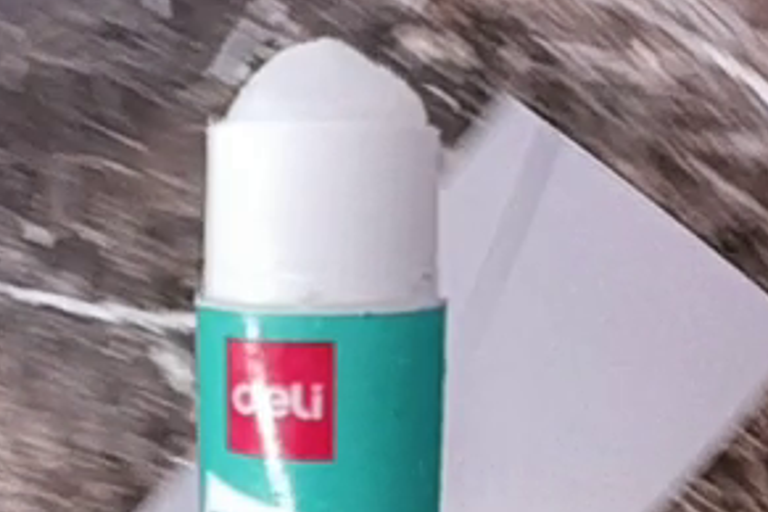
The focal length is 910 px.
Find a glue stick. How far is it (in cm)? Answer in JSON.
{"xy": [323, 307], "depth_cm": 7.3}
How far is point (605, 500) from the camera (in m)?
0.21
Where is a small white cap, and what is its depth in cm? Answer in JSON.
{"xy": [323, 154], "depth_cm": 7.3}
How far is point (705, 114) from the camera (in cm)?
22.7
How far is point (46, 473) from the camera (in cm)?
31.0
